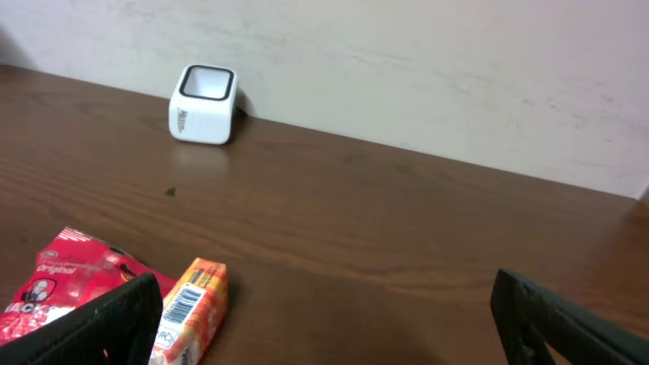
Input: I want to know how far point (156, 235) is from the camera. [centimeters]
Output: roughly 32.4 centimeters
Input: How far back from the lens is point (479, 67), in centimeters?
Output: roughly 50.8 centimeters
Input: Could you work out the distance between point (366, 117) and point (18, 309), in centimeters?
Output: roughly 49.5 centimeters
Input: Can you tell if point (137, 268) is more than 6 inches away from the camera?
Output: yes
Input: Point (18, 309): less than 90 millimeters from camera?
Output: no
